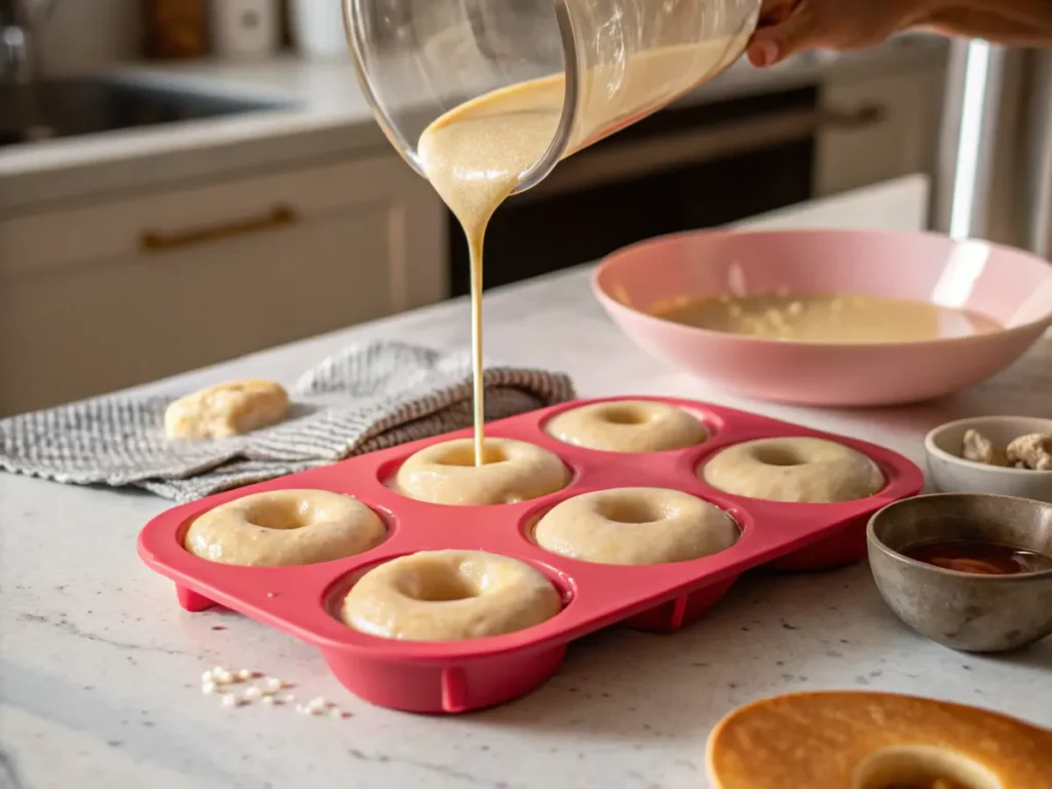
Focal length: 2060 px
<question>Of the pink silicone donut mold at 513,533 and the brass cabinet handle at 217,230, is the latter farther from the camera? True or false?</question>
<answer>true</answer>
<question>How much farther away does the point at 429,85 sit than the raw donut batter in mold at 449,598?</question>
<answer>12.2 cm</answer>
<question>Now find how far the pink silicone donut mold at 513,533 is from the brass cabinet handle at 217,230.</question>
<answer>76.0 cm</answer>
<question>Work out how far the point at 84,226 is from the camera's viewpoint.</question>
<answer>142.1 cm</answer>
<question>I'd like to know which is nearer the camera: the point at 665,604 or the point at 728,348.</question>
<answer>the point at 665,604</answer>
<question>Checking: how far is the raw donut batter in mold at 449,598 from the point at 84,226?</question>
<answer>73.1 cm</answer>
